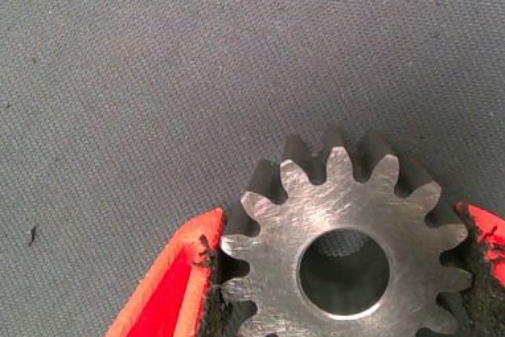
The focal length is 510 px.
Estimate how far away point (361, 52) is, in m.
0.10
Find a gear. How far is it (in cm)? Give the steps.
Position in the image: (339, 309)
Edge pixels: (261, 193), (417, 329)
Span in pixels = √((417 − 261)² + (329 − 193)²) = 207 px
Real span ≈ 3.4 cm
Distance from the camera = focal length × real span / span in pixels = 510 × 3.4 / 207 = 8.4 cm
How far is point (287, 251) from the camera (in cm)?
8.1
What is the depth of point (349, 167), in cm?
8.0
